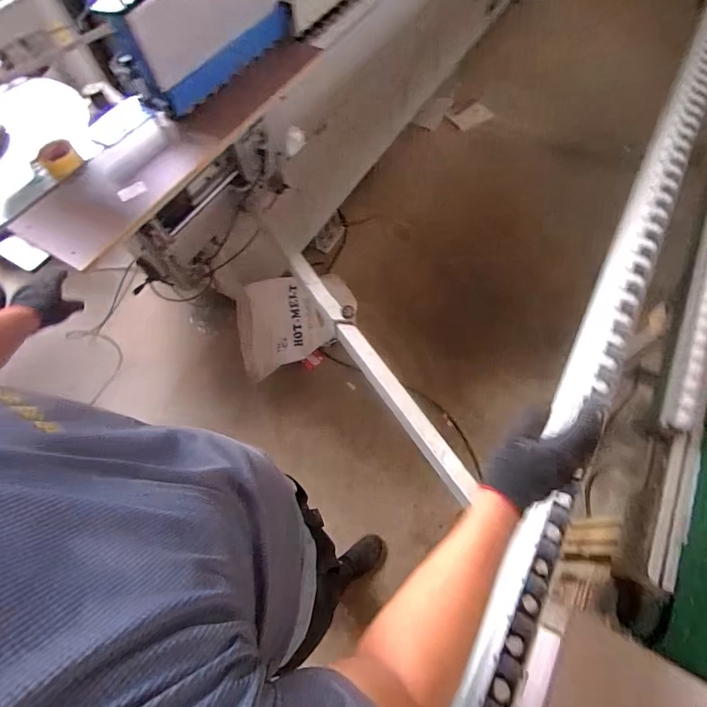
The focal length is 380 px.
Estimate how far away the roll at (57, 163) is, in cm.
95.0
